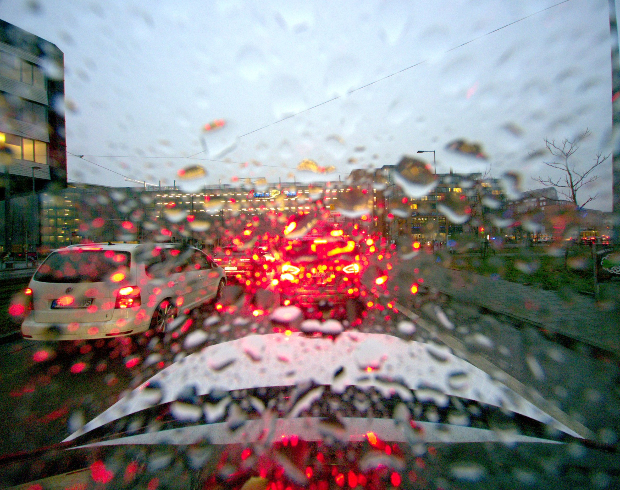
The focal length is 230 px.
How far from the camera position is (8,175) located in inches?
844

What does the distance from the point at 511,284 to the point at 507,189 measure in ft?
33.4

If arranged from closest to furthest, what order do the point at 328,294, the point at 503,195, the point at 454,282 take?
the point at 328,294 → the point at 454,282 → the point at 503,195

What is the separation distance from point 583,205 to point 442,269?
5.09 m

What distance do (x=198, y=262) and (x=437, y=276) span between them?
8775 mm

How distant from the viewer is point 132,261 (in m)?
3.58

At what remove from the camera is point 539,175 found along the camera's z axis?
954cm

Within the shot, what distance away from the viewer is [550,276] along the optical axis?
7.81m

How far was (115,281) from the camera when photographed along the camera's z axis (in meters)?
3.43

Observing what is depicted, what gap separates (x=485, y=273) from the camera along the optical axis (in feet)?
29.5

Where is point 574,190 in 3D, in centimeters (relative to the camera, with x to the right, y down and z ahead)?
(947, -190, 843)

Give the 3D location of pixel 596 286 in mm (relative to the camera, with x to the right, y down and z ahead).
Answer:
(7641, 1143, 6282)

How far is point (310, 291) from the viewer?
4.82 metres

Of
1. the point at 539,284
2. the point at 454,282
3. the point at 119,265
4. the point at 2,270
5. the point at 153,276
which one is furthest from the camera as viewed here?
the point at 2,270

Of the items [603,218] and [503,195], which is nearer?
[603,218]

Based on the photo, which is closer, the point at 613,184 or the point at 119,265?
the point at 119,265

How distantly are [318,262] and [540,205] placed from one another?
41.5 meters

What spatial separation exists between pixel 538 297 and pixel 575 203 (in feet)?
18.4

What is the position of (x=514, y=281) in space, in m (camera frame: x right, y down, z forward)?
(6.28, 1.19, 7.27)

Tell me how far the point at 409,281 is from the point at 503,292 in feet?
10.1

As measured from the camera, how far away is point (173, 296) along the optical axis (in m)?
4.26

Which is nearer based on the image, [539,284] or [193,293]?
[193,293]

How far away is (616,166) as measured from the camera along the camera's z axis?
497cm
